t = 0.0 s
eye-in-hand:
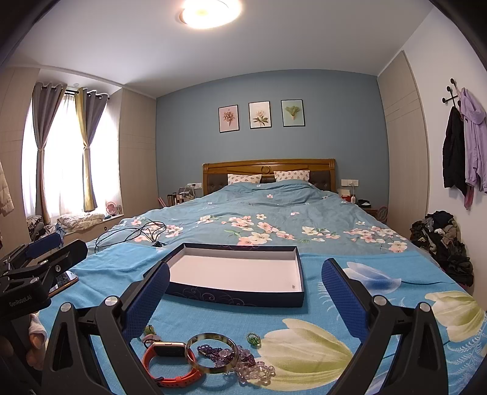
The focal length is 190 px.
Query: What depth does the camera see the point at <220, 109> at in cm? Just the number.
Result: 244.2
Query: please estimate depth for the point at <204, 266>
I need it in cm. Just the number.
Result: 42.1
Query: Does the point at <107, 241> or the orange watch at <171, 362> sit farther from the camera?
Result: point at <107, 241>
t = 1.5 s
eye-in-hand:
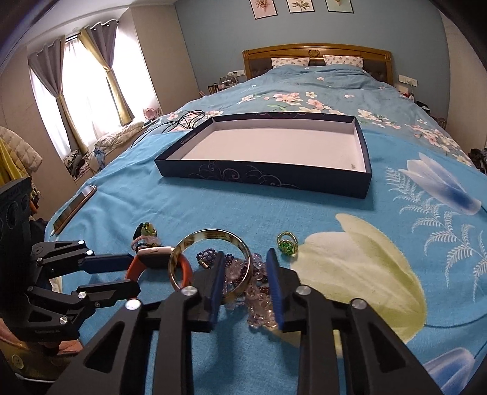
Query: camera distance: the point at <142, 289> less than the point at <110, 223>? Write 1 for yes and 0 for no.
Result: 1
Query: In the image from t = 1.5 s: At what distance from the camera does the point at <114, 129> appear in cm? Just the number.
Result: 191.1
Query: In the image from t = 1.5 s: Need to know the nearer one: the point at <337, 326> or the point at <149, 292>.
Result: point at <337, 326>
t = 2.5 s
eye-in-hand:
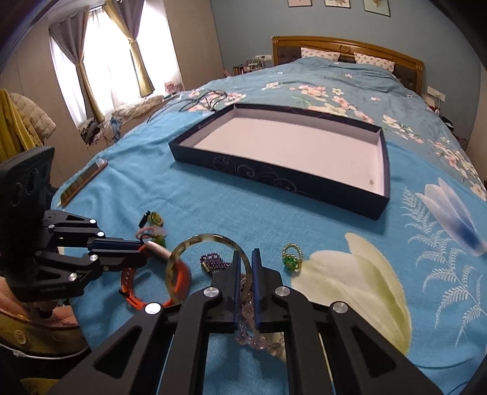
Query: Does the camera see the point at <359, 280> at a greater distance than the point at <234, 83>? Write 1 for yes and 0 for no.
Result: 0
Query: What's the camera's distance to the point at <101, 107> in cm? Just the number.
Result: 153.5
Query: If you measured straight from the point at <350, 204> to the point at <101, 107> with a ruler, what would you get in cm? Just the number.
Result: 265.2
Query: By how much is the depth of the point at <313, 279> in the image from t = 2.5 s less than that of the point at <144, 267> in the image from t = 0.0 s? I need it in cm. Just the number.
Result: 26.7
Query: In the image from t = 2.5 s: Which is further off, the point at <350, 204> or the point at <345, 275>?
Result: point at <350, 204>
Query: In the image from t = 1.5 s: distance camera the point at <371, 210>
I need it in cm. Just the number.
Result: 15.5
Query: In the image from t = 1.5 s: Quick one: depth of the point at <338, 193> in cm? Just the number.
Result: 17.8
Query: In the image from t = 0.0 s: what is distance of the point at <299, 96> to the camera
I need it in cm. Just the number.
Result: 213.4
